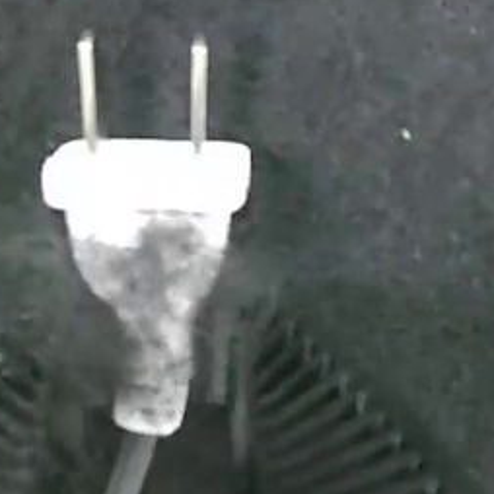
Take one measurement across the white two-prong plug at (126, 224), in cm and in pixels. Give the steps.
True size ~ 2.4 cm
Edge pixels: (45, 201), (225, 252)
Apparent size = sqrt((225 - 45)**2 + (252 - 201)**2) = 187 px
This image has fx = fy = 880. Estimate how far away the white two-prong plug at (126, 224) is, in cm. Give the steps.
Distance = focal length * true size / apparent size = 880 * 2.4 / 187 = 11.3 cm
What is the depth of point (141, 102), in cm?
11.3
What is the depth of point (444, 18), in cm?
11.1
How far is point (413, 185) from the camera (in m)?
0.117
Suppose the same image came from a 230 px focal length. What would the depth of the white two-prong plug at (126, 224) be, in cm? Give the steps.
Distance = focal length * true size / apparent size = 230 * 2.4 / 187 = 3.0 cm
